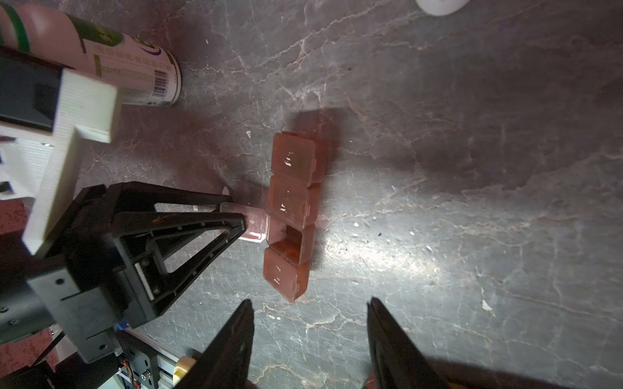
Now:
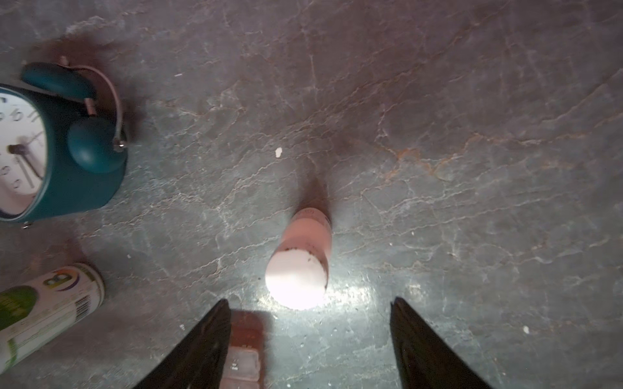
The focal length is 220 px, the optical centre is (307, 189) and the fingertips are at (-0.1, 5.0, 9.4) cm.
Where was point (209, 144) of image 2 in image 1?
out of view
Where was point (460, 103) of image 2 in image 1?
out of view
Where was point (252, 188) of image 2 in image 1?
out of view
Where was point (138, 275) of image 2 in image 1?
[213, 66]
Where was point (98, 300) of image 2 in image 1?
[175, 90]
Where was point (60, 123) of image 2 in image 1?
out of view
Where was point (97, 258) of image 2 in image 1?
[178, 45]
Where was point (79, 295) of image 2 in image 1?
[159, 66]
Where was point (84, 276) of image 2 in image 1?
[165, 55]
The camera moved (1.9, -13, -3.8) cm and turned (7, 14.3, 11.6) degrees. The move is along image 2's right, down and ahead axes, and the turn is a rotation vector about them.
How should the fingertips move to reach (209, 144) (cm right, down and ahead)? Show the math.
In image 1: out of view, so can't triangulate
Depth ≈ 17.9 cm
Right of the camera ≈ -8.1 cm
Down from the camera ≈ -3.4 cm
From the fingertips = (right, down, depth) − fingertips = (-8.1, -3.4, 17.9) − (-0.1, 5.0, 9.4) = (-8.0, -8.4, 8.5) cm
Between the fingers? no
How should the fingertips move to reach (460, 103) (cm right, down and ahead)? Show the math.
In image 1: out of view, so can't triangulate
Depth ≈ 15.3 cm
Right of the camera ≈ 10.6 cm
Down from the camera ≈ -5.6 cm
From the fingertips = (right, down, depth) − fingertips = (10.6, -5.6, 15.3) − (-0.1, 5.0, 9.4) = (10.7, -10.6, 5.9) cm
Between the fingers? no
